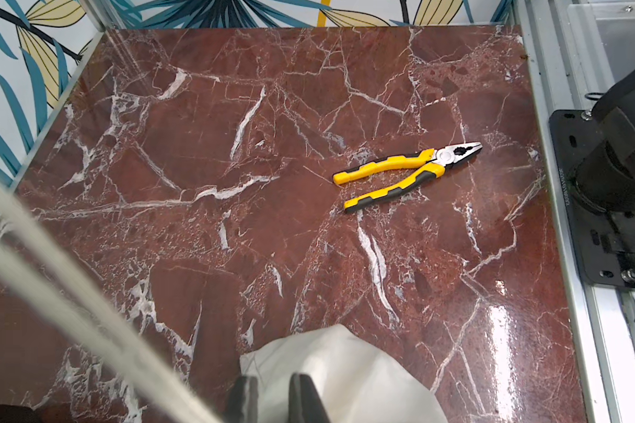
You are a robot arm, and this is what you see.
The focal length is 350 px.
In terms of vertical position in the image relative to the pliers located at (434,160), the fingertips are further down.
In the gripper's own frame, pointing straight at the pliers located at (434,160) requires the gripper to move down.
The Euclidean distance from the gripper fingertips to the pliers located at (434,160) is 0.385 m.
